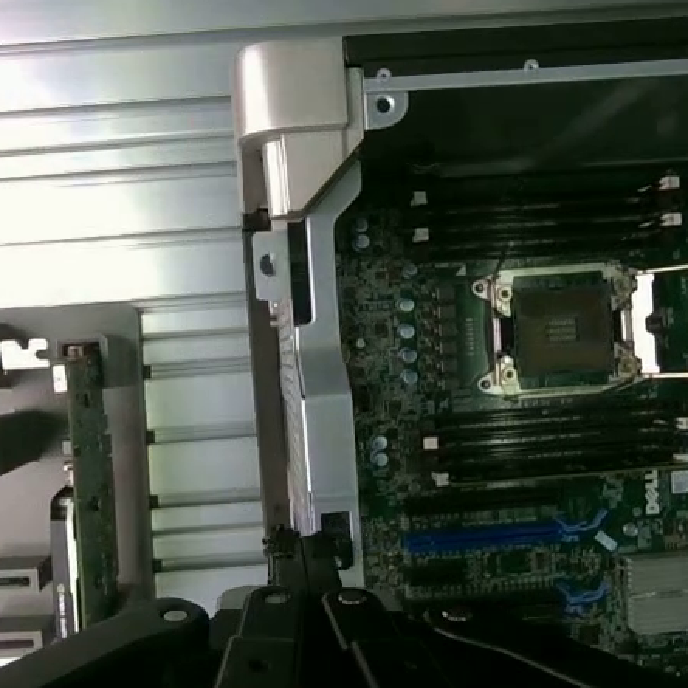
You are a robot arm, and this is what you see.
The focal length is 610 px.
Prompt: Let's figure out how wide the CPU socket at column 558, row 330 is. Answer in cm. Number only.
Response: 8.3

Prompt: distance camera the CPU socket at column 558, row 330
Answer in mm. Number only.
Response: 354

